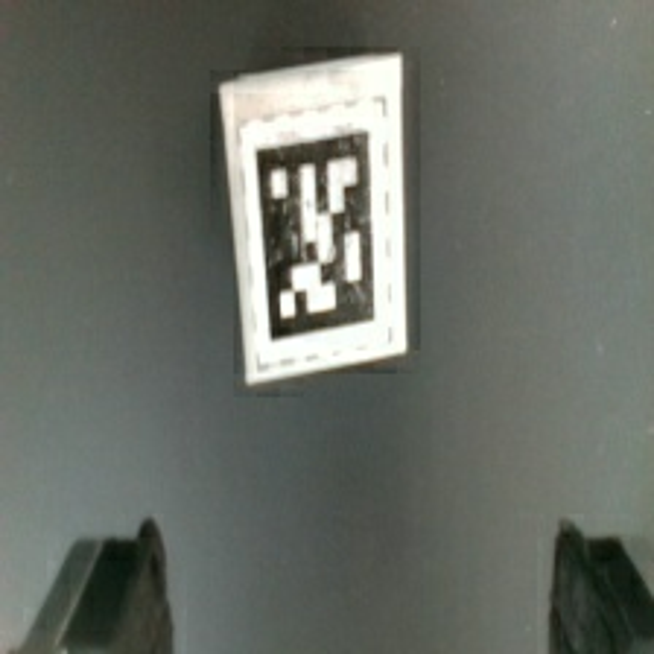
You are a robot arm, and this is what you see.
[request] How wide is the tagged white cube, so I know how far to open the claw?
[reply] The tagged white cube is approximately 3.0 cm in width.
